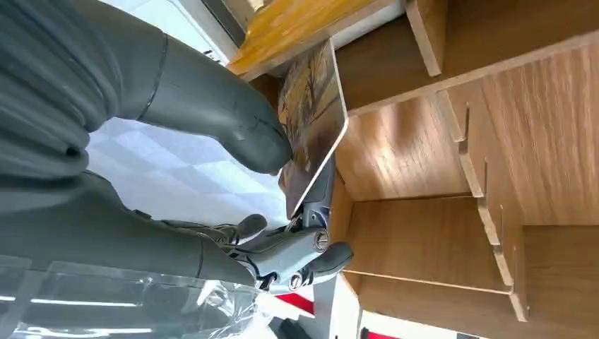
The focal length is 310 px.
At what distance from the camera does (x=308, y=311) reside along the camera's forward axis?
1196mm

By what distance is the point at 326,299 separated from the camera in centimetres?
117.4

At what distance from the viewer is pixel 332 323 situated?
1120mm

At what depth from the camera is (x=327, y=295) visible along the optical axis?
1.178 meters

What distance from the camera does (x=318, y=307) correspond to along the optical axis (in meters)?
1.175
